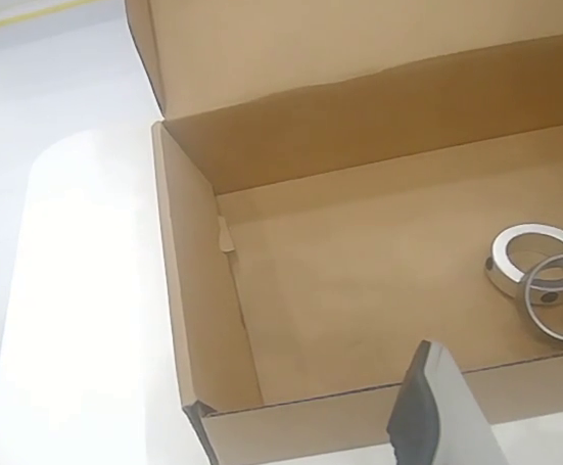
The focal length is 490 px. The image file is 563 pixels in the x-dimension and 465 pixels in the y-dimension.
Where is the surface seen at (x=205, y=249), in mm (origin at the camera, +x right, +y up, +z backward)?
(-43, -9, -287)

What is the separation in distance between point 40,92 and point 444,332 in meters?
2.194

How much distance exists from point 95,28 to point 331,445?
2.659 meters

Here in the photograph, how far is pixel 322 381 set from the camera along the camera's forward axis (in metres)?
0.264

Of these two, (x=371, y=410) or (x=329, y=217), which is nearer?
(x=371, y=410)

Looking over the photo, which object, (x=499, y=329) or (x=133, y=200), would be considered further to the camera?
(x=133, y=200)

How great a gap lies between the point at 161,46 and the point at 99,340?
0.213 metres

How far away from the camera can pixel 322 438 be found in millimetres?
222

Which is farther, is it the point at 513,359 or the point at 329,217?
the point at 329,217

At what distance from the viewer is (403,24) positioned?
1.214ft

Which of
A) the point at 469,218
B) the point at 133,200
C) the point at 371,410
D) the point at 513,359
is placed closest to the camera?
the point at 371,410

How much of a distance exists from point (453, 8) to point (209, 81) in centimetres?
16.6

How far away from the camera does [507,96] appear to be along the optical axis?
0.384 meters

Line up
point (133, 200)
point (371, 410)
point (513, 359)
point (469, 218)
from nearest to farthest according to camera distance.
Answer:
1. point (371, 410)
2. point (513, 359)
3. point (469, 218)
4. point (133, 200)

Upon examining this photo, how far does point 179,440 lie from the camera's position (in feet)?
0.798

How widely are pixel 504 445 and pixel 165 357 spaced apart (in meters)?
0.181

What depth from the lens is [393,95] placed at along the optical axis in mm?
364

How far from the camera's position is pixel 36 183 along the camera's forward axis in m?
0.401

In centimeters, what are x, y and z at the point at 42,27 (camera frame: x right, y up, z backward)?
(-123.1, 108.4, -255.3)

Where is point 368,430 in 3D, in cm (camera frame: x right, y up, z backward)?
(4.1, -9.0, -22.4)

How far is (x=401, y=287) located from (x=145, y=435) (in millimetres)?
172

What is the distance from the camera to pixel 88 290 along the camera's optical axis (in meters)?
0.320

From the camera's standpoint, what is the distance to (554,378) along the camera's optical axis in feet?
0.720
